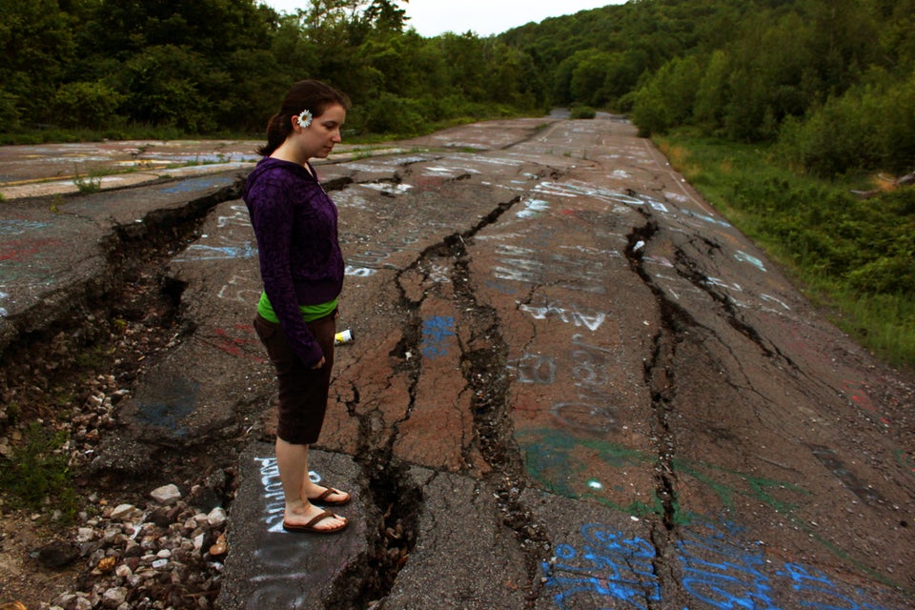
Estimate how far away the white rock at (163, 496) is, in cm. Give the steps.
Edges: (149, 494), (181, 494)
Actual span: about 15.2 cm
Apparent span = 181 - 149 = 32 px
Focal length: about 570 px
Depth = focal length * actual span / apparent span = 570 * 15.2 / 32 = 270.8 cm
